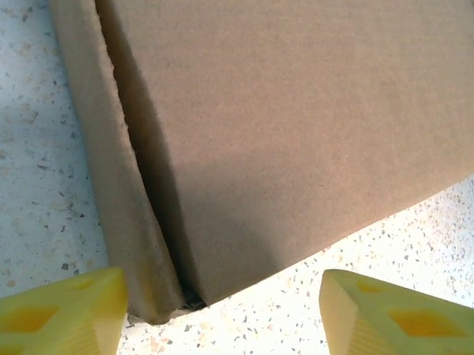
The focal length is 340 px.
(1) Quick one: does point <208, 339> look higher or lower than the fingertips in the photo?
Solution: lower
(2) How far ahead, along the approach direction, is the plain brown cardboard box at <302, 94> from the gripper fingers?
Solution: about 6.0cm
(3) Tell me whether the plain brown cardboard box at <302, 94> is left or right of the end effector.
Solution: right
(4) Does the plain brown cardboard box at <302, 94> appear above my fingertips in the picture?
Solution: yes
